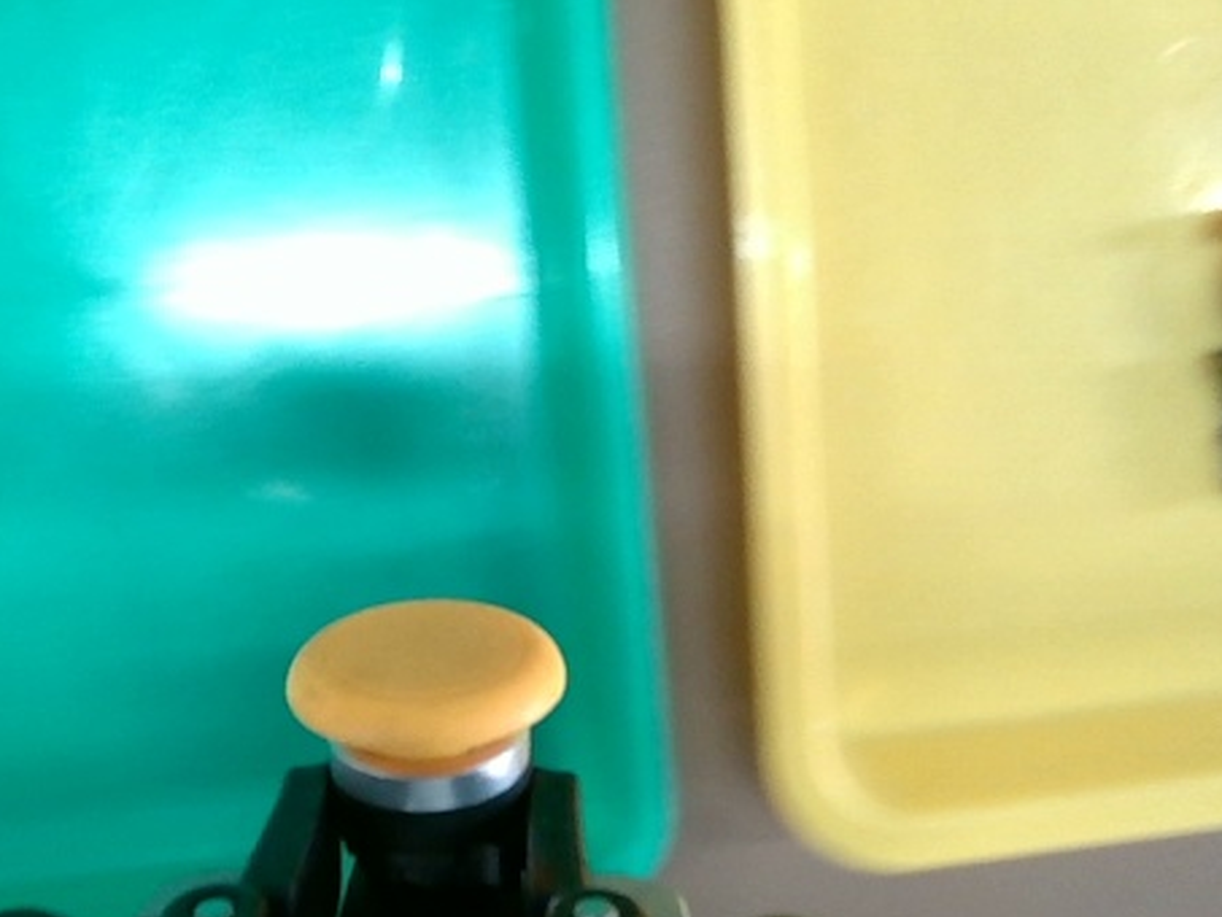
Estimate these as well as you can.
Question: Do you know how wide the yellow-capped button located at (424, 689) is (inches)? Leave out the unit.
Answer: 1.5

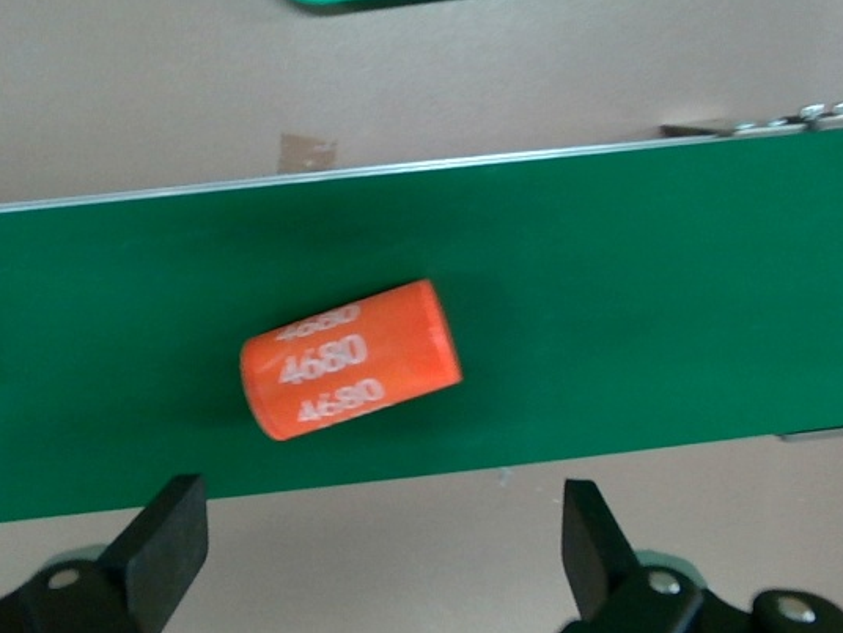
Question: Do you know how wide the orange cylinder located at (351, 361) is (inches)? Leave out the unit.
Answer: 1.8

